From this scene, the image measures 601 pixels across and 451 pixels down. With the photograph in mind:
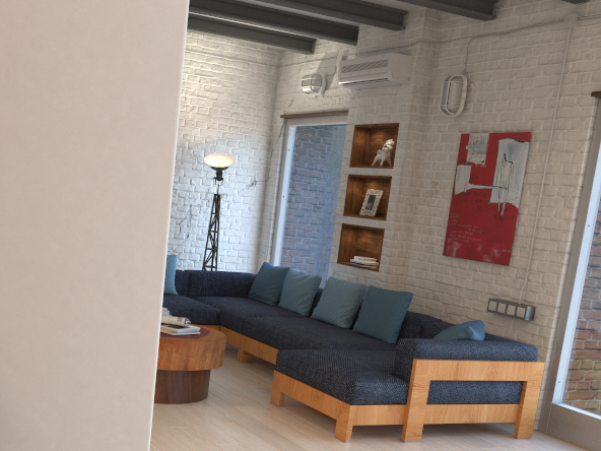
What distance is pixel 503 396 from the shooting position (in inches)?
232

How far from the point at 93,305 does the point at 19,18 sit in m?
0.48

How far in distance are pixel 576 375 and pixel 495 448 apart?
904 mm

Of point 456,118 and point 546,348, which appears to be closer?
point 546,348

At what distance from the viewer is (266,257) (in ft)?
32.9

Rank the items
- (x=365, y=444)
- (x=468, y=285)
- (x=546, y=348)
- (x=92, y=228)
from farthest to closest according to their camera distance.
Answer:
(x=468, y=285) → (x=546, y=348) → (x=365, y=444) → (x=92, y=228)

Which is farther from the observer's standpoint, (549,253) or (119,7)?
(549,253)

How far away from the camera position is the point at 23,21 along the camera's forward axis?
4.86 feet

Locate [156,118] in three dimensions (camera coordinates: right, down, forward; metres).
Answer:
(-0.25, -0.19, 1.60)

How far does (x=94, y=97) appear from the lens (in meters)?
1.55

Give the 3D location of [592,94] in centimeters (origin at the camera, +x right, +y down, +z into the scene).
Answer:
(189, -82, 621)

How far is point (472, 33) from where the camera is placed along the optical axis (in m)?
7.39

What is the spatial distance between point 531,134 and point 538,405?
193 cm

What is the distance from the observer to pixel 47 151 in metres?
1.51

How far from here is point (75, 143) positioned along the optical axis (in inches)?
60.3

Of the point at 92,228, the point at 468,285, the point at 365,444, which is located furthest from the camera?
the point at 468,285

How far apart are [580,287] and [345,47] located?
3.77 meters

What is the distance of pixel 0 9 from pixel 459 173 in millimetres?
6060

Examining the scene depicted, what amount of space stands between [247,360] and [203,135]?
3.04 metres

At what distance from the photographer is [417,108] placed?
25.3 ft

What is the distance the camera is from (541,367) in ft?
19.7

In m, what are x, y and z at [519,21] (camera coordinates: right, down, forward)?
(1.57, -1.43, 6.95)

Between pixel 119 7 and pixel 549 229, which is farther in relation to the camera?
pixel 549 229
